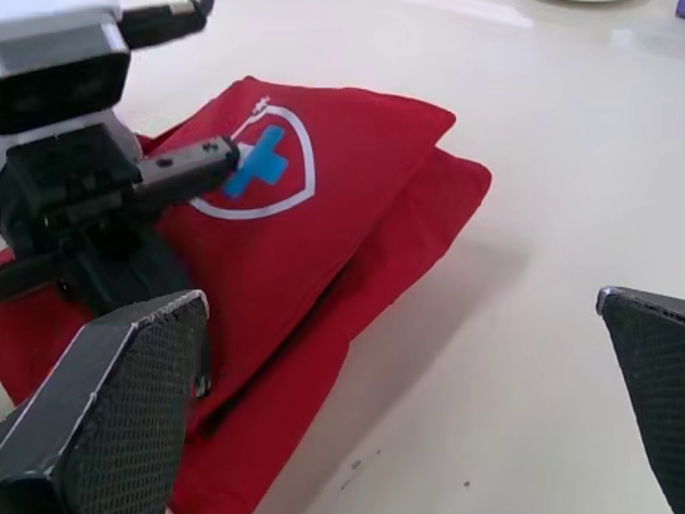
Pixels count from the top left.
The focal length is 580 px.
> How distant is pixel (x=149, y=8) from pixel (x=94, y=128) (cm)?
4.7
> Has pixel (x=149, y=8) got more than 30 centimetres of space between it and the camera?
No
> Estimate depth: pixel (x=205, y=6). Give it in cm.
21.3
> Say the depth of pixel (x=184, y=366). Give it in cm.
9.2
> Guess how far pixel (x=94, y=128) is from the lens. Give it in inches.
8.2
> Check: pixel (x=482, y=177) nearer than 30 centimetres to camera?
Yes
